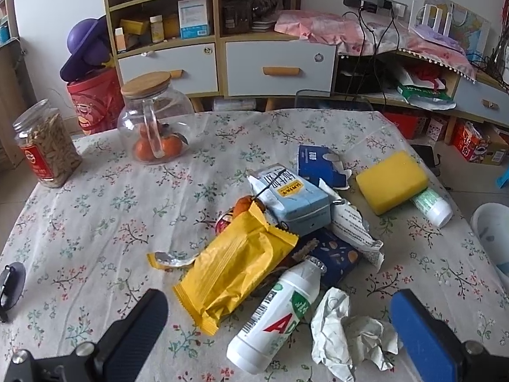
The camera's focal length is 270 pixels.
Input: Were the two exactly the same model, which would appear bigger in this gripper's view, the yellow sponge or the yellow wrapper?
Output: The yellow wrapper
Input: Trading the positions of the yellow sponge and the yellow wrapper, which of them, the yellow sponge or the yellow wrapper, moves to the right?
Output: The yellow wrapper
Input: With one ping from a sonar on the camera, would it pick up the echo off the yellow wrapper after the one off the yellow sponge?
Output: No
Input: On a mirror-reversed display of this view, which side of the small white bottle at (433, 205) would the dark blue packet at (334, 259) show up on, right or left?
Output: Right
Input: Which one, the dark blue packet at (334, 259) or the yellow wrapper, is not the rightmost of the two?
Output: The yellow wrapper
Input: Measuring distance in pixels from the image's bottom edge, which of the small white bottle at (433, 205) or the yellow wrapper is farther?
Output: The small white bottle
